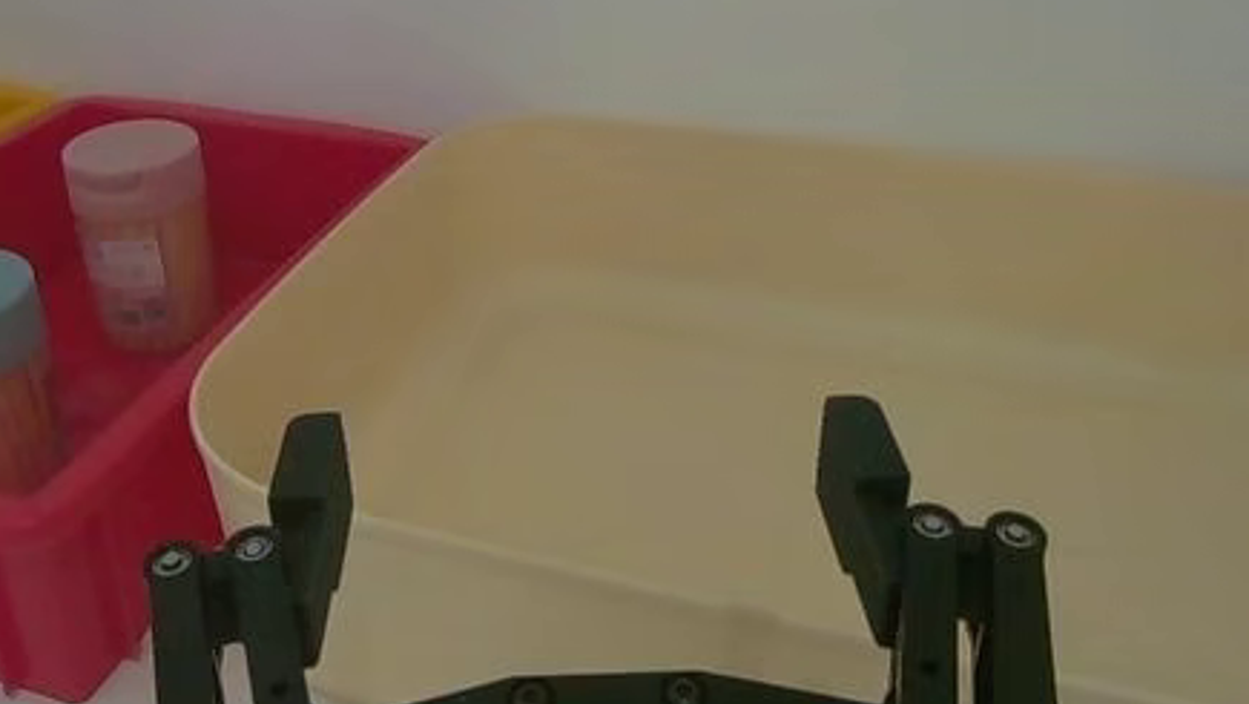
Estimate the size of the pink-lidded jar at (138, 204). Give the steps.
Real span ~ 8.9 cm
Edge pixels: (126, 121), (159, 348)
Apparent span = sqrt((159 - 126)**2 + (348 - 121)**2) = 229 px
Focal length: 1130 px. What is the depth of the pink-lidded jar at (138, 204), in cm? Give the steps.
Distance = focal length * real span / apparent span = 1130 * 8.9 / 229 = 43.9 cm
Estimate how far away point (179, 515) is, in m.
0.317
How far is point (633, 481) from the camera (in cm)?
38.5
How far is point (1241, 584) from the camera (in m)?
0.336
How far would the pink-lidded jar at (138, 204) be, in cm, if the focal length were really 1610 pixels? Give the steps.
Distance = focal length * real span / apparent span = 1610 * 8.9 / 229 = 62.6 cm
